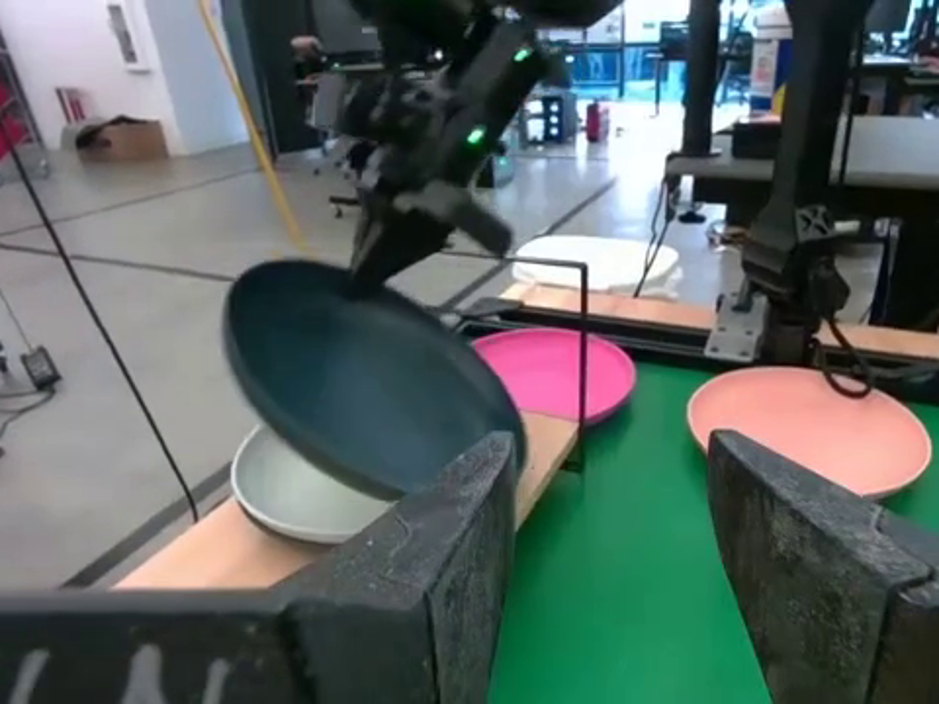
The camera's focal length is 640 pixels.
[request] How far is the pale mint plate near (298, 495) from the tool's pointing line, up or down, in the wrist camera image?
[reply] Down by 19.4 cm.
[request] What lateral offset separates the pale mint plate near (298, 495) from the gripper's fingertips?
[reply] Left by 19.7 cm.
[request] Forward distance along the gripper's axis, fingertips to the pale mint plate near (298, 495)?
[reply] 29.9 cm.
